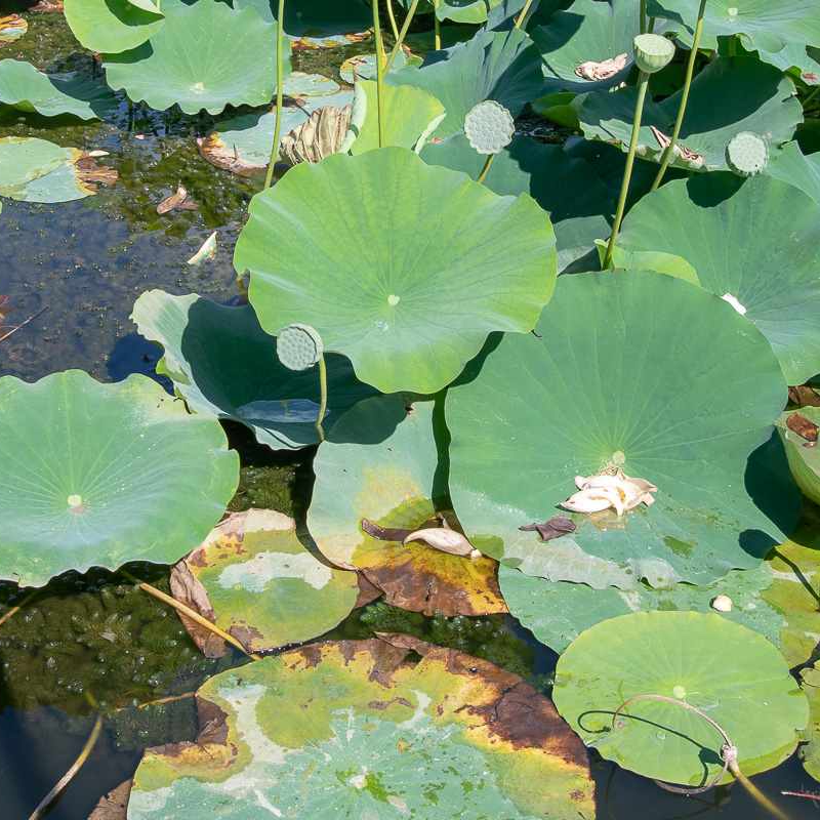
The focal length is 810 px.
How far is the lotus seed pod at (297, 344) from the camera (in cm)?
189.9
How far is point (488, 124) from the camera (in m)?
2.246
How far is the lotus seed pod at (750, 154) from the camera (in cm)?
228.7
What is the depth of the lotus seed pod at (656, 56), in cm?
199.7
